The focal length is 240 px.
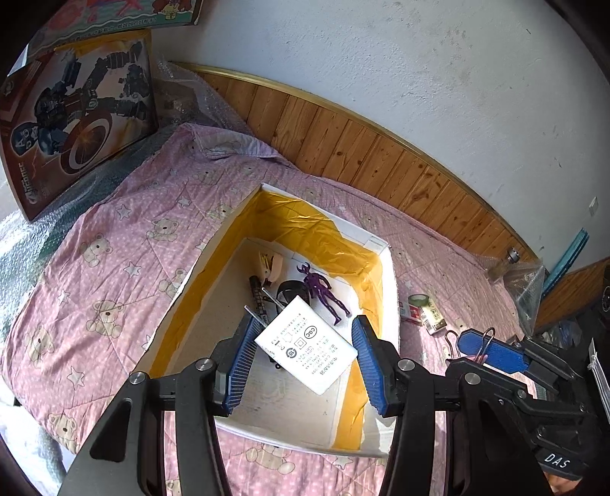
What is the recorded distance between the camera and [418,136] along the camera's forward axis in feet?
1.83

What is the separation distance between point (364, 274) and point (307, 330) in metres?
0.31

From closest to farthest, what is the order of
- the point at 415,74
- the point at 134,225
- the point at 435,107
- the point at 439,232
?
the point at 134,225, the point at 415,74, the point at 435,107, the point at 439,232

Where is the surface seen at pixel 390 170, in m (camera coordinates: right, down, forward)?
(0.262, -0.268, 0.645)

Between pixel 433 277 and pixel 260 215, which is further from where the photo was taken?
pixel 433 277

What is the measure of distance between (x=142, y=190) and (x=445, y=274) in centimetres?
82.2

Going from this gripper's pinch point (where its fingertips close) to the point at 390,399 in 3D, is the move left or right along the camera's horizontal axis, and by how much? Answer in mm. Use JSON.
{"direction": "right", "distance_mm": 29}

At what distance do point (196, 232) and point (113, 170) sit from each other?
284 mm

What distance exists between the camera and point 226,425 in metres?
0.12

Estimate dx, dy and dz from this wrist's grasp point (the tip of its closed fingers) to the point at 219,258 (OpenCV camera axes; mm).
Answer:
(-113, -35, 167)

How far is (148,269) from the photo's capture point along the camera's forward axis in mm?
299

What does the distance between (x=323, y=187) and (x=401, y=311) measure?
41.3 cm

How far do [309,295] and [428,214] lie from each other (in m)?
0.59

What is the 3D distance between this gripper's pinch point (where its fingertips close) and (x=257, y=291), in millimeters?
220

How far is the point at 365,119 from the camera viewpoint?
556mm

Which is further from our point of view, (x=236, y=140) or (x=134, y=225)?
(x=236, y=140)

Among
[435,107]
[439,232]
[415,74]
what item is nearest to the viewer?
[415,74]

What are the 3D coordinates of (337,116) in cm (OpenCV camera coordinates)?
(9.0, -39.4, 55.9)

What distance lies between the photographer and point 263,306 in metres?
0.33

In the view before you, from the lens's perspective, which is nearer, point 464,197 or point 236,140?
point 236,140

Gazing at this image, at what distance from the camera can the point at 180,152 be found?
493mm

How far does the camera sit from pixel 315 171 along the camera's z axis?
68.8 centimetres

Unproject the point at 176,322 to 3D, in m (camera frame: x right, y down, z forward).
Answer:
(-0.131, 0.066, 0.208)

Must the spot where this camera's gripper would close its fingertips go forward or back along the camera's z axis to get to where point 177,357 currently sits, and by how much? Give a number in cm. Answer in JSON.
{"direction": "forward", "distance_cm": 10.7}

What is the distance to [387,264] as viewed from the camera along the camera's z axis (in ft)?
1.10

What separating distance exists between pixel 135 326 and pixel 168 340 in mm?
97

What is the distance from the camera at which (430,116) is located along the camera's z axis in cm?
50.7
